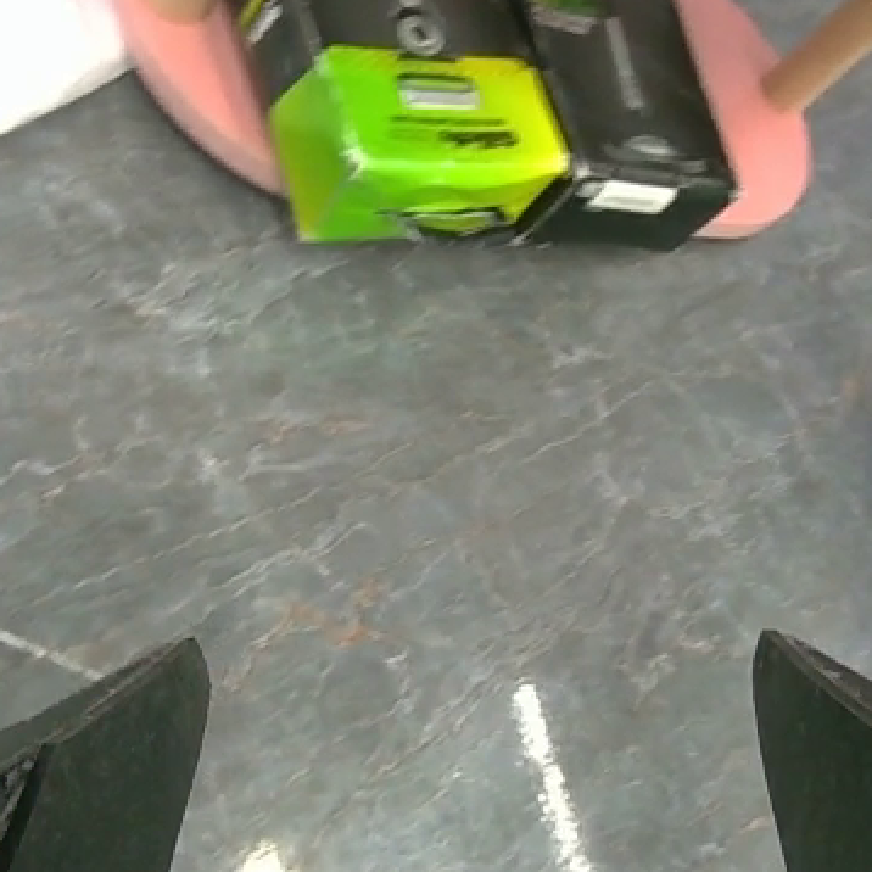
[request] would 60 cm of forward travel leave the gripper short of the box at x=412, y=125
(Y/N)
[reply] N
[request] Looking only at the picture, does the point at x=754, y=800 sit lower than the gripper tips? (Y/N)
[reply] Y
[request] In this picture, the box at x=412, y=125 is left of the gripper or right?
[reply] Left
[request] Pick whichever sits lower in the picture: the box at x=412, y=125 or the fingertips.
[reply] The fingertips
